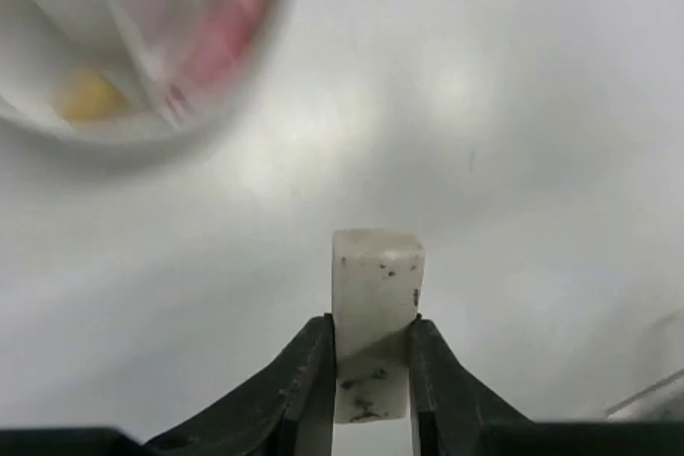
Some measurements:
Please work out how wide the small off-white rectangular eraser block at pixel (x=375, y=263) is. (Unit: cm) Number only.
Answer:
1.7
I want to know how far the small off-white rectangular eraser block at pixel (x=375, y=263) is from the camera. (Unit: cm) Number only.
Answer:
13.0
